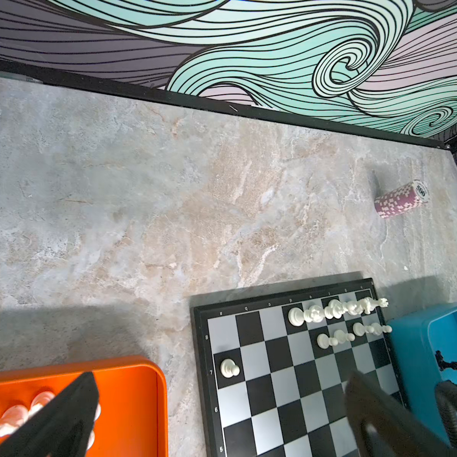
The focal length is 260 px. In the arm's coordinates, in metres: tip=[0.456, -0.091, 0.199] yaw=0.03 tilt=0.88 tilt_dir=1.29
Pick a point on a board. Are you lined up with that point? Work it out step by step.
Board: pixel (275, 410)
Going straight down, the gripper lands at: (152, 355)
Error right in the picture ≈ 0.131 m
Error up in the picture ≈ -0.053 m
Picture right, in the arm's axes = (cos(yaw), sin(yaw)) = (cos(0.03), sin(0.03)) = (1.000, 0.030)
Picture up, in the arm's axes = (-sin(yaw), cos(yaw)) = (-0.030, 1.000)
Move = error right × picture right + error up × picture up = 0.131 × (1.000, 0.030) + (-0.053) × (-0.030, 1.000) = (0.133, -0.049) m
Goal = tip + move = (0.456, -0.091) + (0.133, -0.049) = (0.589, -0.140) m
Length of the move = √(0.133² + (-0.049)²) = 0.142 m
Lined up (within 0.02 m)? 0.142 ≥ 0.02, so no
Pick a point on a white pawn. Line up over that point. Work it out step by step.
White pawn: pixel (230, 370)
Going straight down, the gripper lands at: (152, 355)
Error right in the picture ≈ 0.073 m
Error up in the picture ≈ -0.013 m
Picture right, in the arm's axes = (cos(yaw), sin(yaw)) = (cos(0.03), sin(0.03)) = (1.000, 0.030)
Picture up, in the arm's axes = (-sin(yaw), cos(yaw)) = (-0.030, 1.000)
Move = error right × picture right + error up × picture up = 0.073 × (1.000, 0.030) + (-0.013) × (-0.030, 1.000) = (0.073, -0.011) m
Goal = tip + move = (0.456, -0.091) + (0.073, -0.011) = (0.529, -0.102) m
Length of the move = √(0.073² + (-0.011)²) = 0.074 m
Lined up before the move (within 0.02 m)? 0.074 ≥ 0.02, so no
